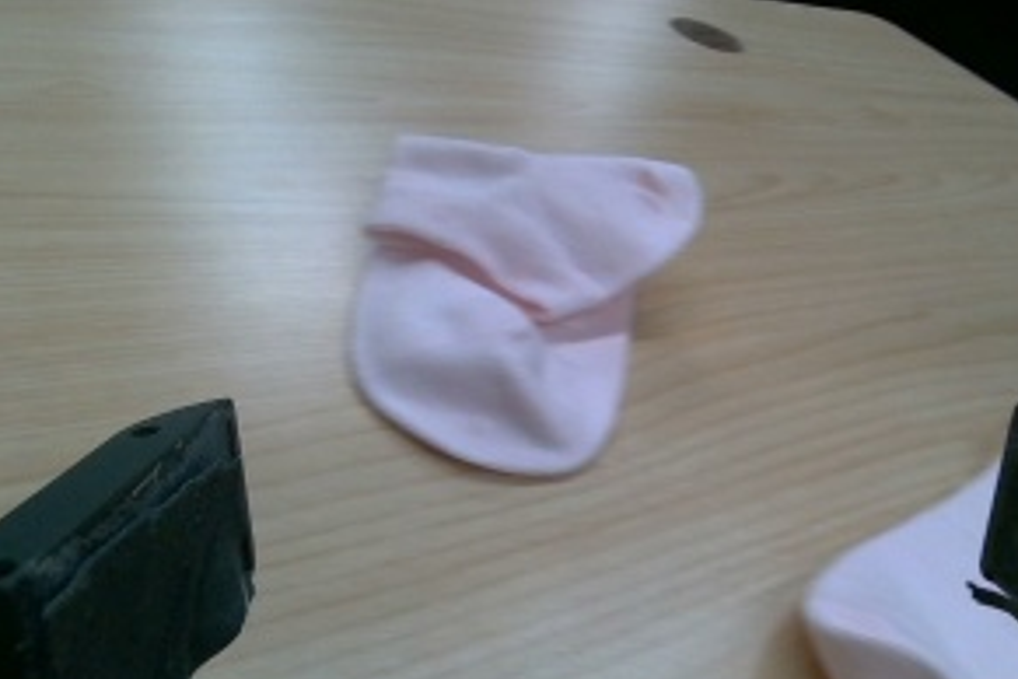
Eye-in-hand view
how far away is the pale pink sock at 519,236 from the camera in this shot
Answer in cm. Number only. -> 21.0
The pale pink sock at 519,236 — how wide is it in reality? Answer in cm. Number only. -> 7.6
